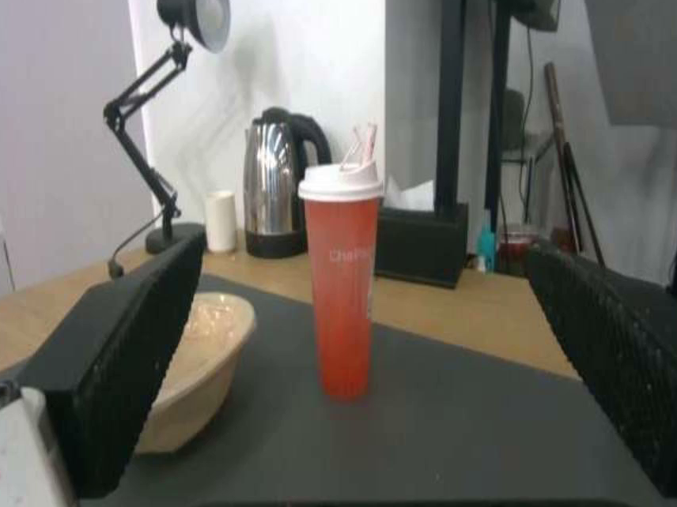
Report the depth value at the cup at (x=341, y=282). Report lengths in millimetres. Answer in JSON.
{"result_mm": 391}
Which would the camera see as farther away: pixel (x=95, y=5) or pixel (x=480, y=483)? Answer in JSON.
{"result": "pixel (x=95, y=5)"}
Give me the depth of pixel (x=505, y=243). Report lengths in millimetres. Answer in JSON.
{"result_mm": 1208}
